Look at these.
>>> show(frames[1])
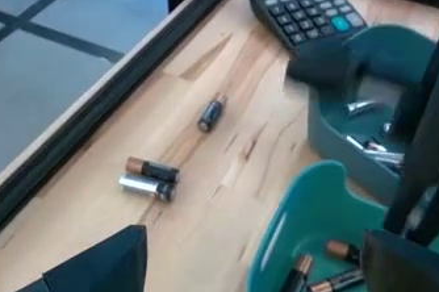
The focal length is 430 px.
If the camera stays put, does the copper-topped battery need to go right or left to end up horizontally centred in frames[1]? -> Left
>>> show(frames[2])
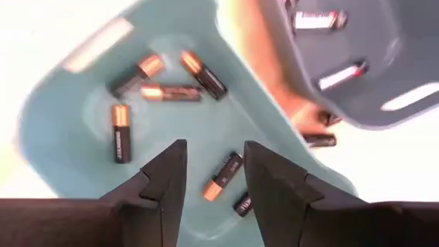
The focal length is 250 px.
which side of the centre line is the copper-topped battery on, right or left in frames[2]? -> Left
